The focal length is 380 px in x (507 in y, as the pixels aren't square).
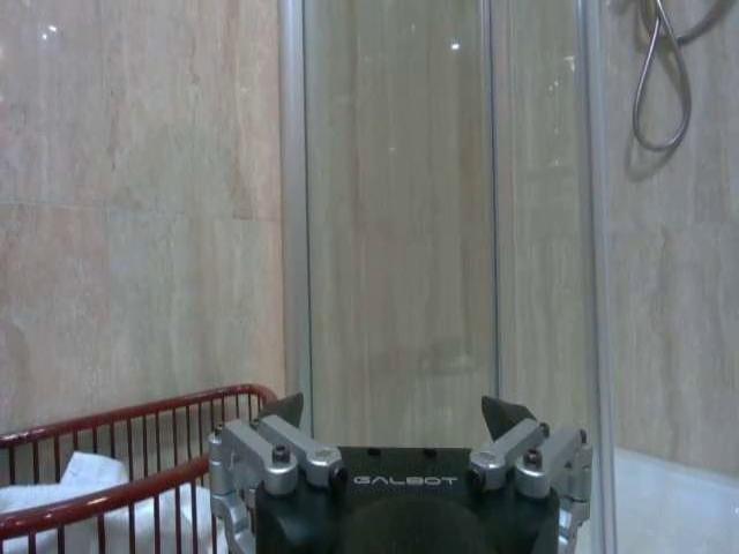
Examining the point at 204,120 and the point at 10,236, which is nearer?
the point at 10,236

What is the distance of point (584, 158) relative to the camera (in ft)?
1.23

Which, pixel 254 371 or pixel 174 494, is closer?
pixel 174 494

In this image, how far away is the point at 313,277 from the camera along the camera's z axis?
65.4 cm

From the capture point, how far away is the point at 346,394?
1.969 feet

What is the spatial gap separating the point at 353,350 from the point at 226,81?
387 millimetres

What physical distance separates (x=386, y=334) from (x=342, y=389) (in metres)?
0.12

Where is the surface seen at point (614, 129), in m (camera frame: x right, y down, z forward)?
(0.672, -0.311, 1.059)

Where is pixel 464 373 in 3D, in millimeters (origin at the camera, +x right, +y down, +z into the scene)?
(104, 85, 444)

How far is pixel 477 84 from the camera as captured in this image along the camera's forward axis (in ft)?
1.41

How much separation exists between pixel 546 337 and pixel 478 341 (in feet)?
0.24

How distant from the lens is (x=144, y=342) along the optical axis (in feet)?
1.72

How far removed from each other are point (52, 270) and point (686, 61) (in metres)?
1.35

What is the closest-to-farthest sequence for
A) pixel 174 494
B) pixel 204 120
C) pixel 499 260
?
pixel 174 494 < pixel 499 260 < pixel 204 120

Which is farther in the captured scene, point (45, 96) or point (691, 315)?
point (691, 315)

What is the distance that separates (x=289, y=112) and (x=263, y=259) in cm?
19.9

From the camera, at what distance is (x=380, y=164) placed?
54.9 centimetres

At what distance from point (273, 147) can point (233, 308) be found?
0.22m

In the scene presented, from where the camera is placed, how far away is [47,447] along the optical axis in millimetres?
446

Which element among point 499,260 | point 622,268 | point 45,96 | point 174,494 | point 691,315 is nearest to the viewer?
point 174,494

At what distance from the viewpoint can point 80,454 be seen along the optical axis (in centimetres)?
45.0

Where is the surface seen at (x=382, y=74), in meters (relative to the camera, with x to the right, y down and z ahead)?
(0.009, -0.221, 0.546)

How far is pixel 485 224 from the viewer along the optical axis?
0.42 metres
